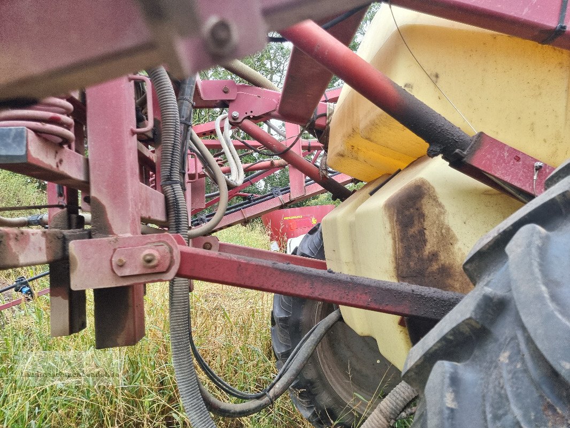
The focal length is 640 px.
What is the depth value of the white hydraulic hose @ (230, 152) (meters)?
2.65 meters
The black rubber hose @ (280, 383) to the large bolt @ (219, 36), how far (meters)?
1.51 meters
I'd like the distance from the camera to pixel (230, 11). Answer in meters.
0.84 meters
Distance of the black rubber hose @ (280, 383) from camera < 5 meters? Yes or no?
yes
